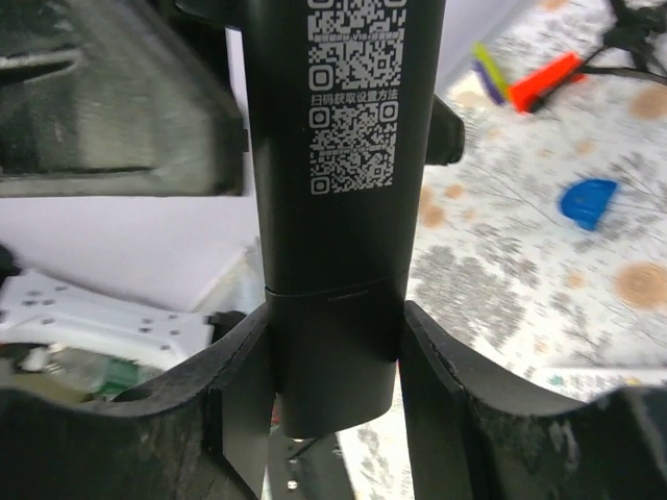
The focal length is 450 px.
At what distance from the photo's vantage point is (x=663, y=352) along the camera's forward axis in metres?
0.33

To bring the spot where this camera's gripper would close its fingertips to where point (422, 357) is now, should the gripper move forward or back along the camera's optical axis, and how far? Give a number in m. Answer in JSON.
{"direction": "back", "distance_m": 0.046}

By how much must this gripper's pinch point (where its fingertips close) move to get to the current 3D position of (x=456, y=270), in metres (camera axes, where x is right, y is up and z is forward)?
(0.132, -0.002, 0.339)

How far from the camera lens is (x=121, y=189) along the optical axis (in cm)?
7.6

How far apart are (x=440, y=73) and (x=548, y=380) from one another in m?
0.50

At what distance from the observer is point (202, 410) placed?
0.228ft

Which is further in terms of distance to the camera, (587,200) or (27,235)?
(27,235)

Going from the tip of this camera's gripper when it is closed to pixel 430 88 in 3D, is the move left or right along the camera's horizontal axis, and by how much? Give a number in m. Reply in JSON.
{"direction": "right", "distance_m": 0.019}

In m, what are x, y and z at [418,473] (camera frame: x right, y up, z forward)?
(0.021, -0.056, 0.111)

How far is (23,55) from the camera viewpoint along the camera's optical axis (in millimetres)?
82

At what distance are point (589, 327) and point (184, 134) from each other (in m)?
0.39

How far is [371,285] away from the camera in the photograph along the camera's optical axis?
0.12 meters

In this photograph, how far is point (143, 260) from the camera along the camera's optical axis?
2.616 feet

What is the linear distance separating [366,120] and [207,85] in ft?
0.12

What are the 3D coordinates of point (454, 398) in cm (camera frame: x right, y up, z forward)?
(2.0, -2.4, 7.4)

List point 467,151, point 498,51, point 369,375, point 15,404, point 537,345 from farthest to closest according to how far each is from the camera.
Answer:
point 498,51 > point 467,151 > point 537,345 > point 369,375 > point 15,404

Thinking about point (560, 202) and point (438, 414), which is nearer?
point (438, 414)

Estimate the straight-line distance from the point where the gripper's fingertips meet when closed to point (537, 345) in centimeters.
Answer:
30.9

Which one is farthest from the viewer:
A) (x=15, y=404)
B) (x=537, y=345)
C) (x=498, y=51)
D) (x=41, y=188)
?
(x=498, y=51)

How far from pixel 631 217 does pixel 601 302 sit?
0.264ft

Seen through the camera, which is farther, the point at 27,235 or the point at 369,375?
the point at 27,235

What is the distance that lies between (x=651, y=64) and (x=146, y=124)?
1.627 ft

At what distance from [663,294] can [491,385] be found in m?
0.35

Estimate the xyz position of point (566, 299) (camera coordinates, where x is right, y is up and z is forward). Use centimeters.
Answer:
(20.5, -4.4, 39.2)

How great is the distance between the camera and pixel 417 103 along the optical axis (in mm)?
94

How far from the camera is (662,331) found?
1.086 ft

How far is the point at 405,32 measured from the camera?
3.39 inches
